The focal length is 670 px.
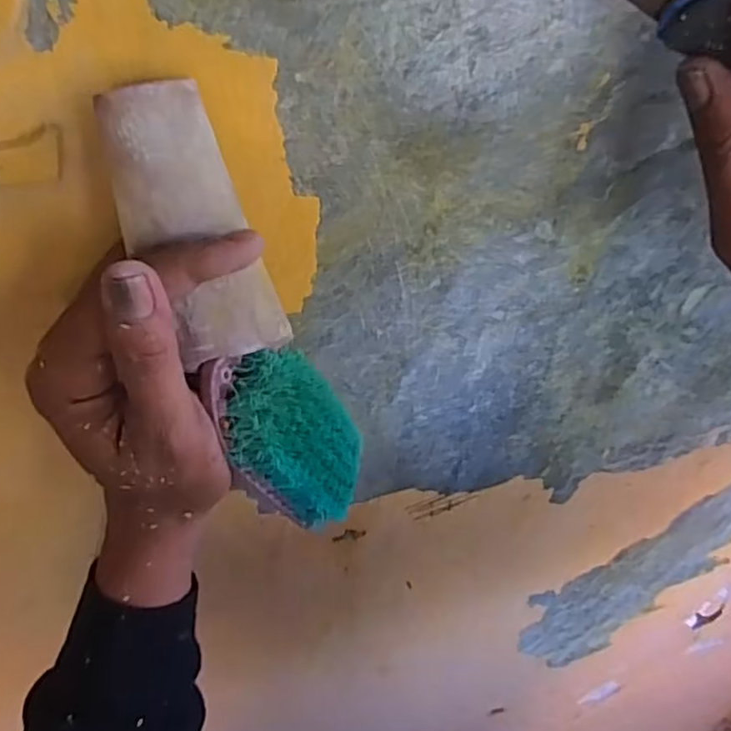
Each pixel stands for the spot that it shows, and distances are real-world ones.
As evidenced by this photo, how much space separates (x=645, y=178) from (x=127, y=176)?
0.765 ft

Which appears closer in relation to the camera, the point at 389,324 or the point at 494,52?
the point at 494,52

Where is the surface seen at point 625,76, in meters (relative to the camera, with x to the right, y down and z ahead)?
(0.109, -0.122, 0.284)

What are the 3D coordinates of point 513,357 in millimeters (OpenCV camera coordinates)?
(84, -4, 379)

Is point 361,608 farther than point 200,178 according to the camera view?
Yes

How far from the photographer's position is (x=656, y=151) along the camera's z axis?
30.9 cm

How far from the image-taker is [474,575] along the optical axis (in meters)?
0.529

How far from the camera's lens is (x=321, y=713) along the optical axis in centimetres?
64.9

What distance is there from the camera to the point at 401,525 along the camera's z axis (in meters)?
0.462

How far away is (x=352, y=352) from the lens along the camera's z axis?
13.79 inches

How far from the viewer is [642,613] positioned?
64.4 cm

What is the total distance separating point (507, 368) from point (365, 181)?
0.485ft

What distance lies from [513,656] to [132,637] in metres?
0.464

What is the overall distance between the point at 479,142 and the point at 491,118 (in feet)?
0.035

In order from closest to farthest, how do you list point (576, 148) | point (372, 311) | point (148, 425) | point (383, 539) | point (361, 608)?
point (148, 425) < point (576, 148) < point (372, 311) < point (383, 539) < point (361, 608)

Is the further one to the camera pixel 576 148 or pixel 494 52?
pixel 576 148

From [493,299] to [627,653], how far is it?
0.533 meters

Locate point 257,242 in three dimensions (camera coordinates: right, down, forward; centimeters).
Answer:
(-3.8, -4.4, 23.8)

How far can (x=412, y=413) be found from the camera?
1.284 feet

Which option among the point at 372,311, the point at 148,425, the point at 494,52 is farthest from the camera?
the point at 372,311

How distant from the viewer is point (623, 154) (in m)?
0.310

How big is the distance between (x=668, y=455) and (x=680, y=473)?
1.50 inches

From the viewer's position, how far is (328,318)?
0.333 metres
